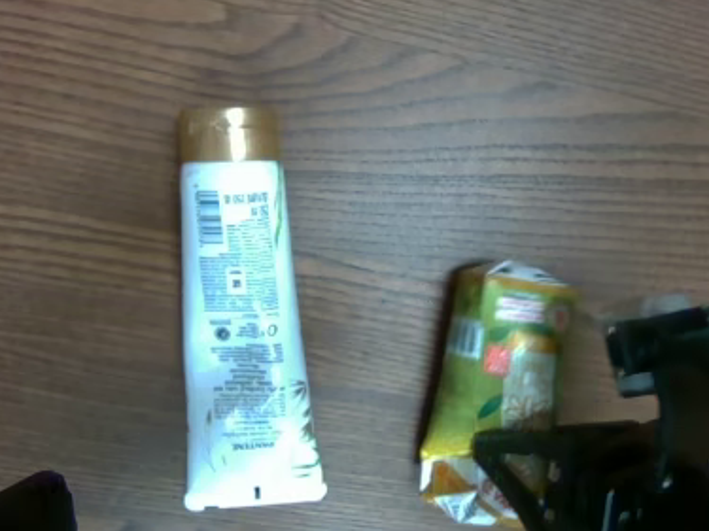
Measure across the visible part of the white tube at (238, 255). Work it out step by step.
Actual size: about 21.0 cm
Endpoints: (229, 108), (255, 506)
Apparent size = sqrt((255 - 229)^2 + (506 - 108)^2) = 399 px
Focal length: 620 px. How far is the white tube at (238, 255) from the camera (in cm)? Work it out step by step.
Distance from the camera = focal length * actual size / apparent size = 620 * 21.0 / 399 = 32.6 cm
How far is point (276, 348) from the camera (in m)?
0.311
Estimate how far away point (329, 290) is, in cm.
34.3
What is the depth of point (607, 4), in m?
0.351
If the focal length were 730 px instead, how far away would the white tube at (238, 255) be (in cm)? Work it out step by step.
Distance from the camera = focal length * actual size / apparent size = 730 * 21.0 / 399 = 38.4 cm
